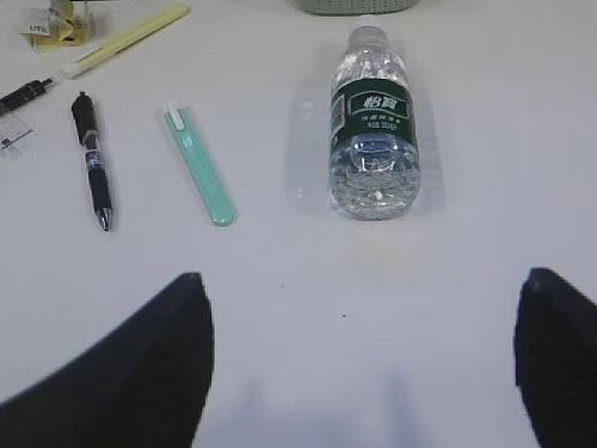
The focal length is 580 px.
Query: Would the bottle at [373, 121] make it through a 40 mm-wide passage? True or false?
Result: false
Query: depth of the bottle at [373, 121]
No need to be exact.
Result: Approximately 38 cm.
